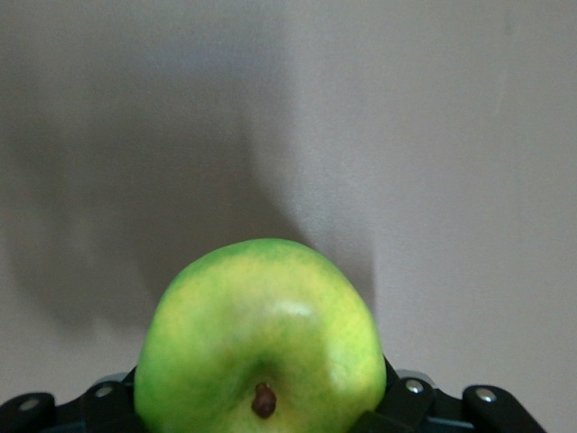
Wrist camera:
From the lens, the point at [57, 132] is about 0.14m away.
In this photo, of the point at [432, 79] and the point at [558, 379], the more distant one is the point at [558, 379].
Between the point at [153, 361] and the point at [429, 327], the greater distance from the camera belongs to the point at [429, 327].
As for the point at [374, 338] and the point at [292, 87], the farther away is the point at [292, 87].
